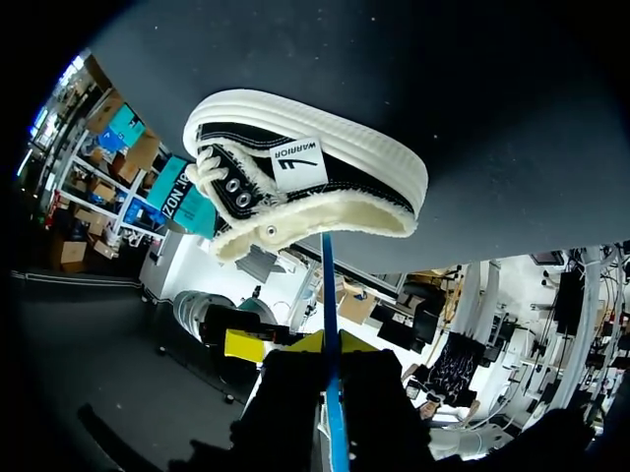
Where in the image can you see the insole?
[327, 296]

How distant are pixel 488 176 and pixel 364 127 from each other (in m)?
0.096

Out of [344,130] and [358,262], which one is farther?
[358,262]

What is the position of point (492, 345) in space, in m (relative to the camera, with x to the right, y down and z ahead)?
(2.723, 1.573, 2.347)

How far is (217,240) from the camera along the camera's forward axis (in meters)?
0.136

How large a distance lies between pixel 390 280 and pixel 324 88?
1.431 m

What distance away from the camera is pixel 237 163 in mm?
136

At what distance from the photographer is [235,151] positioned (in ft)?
0.440

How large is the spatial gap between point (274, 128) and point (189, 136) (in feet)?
0.348

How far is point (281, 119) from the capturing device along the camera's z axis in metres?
0.128

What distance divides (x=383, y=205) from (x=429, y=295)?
2532mm

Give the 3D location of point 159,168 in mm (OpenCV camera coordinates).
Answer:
(-2341, -1144, 1993)

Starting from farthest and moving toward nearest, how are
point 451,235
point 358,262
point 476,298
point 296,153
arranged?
point 476,298 → point 358,262 → point 451,235 → point 296,153

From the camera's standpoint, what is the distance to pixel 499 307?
227.4 centimetres

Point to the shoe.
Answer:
(315,167)

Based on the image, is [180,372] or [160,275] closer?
[180,372]

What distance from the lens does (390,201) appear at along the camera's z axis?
0.431 feet

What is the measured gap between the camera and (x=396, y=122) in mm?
111

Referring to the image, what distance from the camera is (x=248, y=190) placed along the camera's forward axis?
13.2 cm
